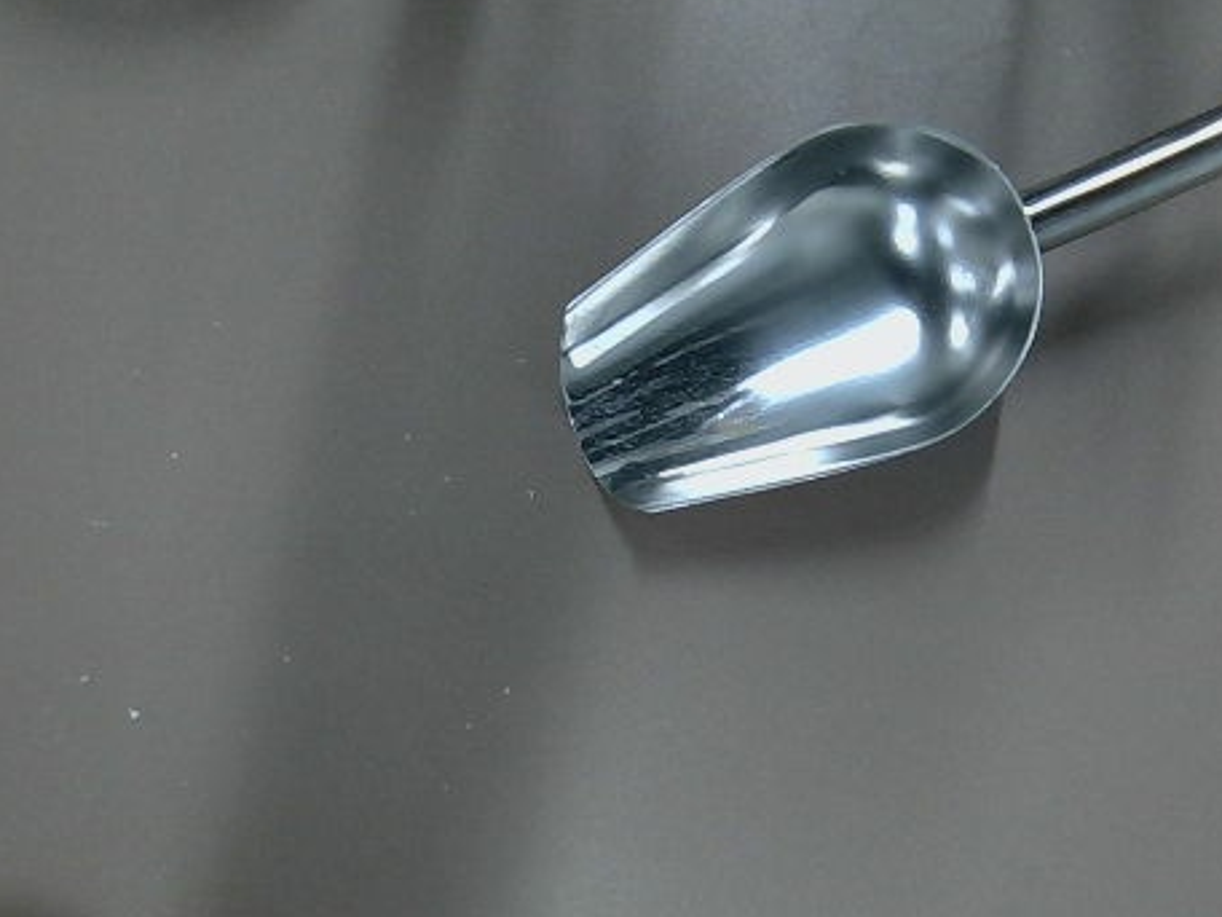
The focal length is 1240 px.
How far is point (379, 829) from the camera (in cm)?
38.9
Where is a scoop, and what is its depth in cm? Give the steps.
Location: (810, 320)
Edge pixels: (563, 393), (1214, 176)
Size in the image = √((1214 - 563)² + (393 - 176)²) = 686 px
Physical size ≈ 20.0 cm
Depth = focal length · physical size / size in the image = 1240 · 20.0 / 686 = 36.2 cm
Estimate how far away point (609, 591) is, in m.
0.39
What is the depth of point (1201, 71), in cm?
40.2
